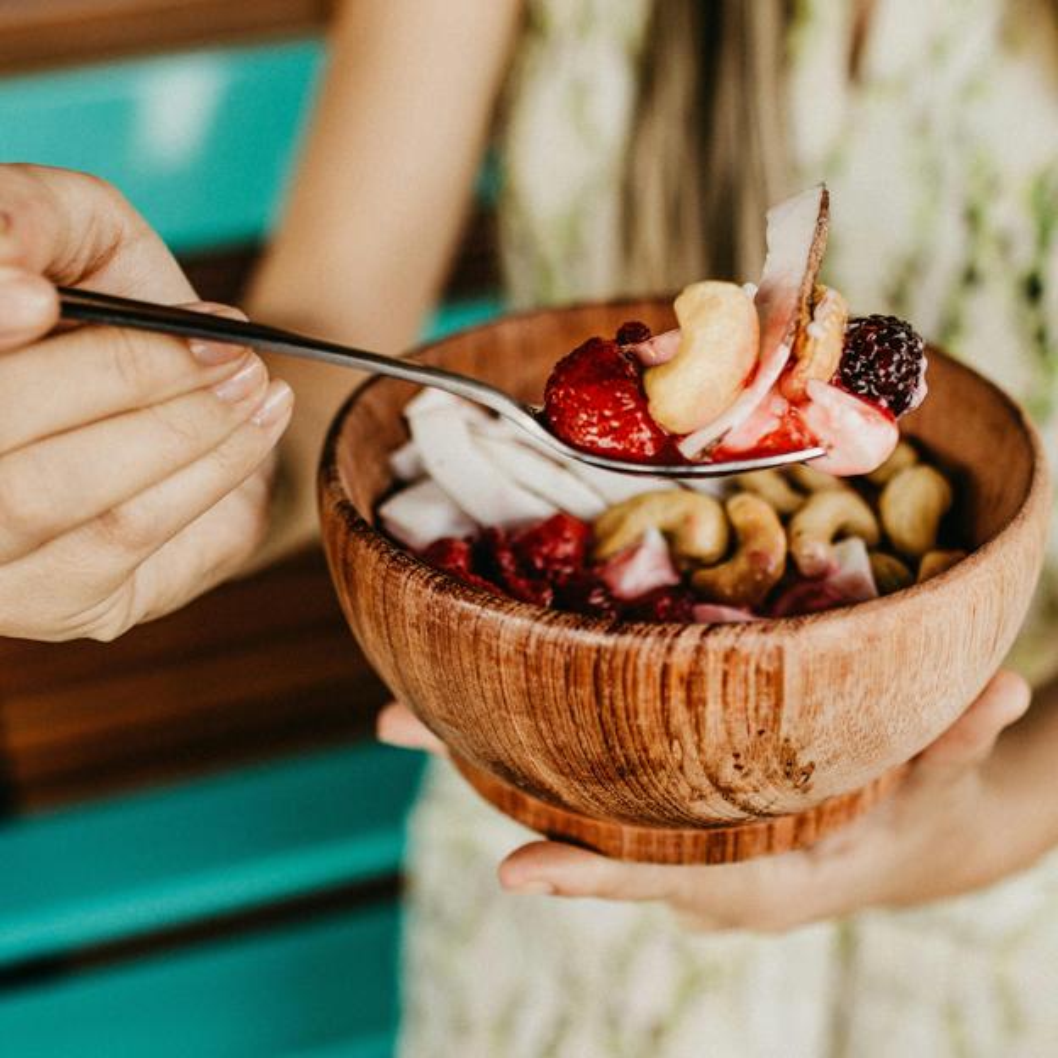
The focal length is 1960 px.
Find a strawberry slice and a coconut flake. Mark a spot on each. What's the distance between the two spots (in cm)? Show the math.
Strawberry slice: pixel (602, 404), depth ≈ 37.8 cm
Coconut flake: pixel (777, 306), depth ≈ 37.0 cm
Offset in the image plane ≈ 3.7 cm
Depth offset = 37.8 - 37.0 = 0.8 cm
Total distance = √(offset in the image plane² + depth offset²) = √(3.7² + 0.8²) = 3.8 cm
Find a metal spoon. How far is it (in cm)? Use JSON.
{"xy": [378, 361], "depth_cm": 36.4}
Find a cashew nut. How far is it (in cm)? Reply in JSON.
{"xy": [670, 519], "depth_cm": 40.9}
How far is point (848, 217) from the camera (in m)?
0.55
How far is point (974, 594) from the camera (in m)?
0.35
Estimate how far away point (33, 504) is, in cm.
34.6
